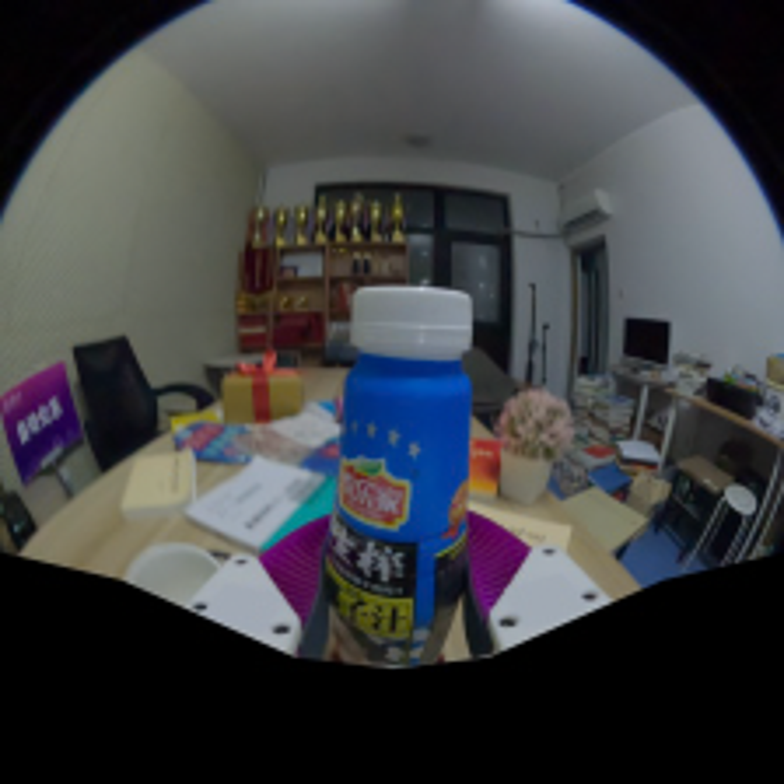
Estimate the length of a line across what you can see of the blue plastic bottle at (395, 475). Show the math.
Actual size ≈ 3.7 cm
Edges: (342, 467), (467, 486)
Apparent size = √((467 - 342)² + (486 - 467)²) = 126 px
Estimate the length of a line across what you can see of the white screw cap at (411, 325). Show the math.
Actual size ≈ 1.8 cm
Edges: (411, 288), (411, 358)
Apparent size = 358 - 288 = 70 px
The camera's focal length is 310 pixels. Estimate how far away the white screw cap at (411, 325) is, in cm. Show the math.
Distance from the camera = focal length × actual size / apparent size = 310 × 1.8 / 70 = 8.0 cm
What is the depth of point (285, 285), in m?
3.001
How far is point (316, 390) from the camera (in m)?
1.106
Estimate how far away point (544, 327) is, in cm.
302.8
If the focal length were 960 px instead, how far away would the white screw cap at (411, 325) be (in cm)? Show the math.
Distance from the camera = focal length × actual size / apparent size = 960 × 1.8 / 70 = 24.7 cm
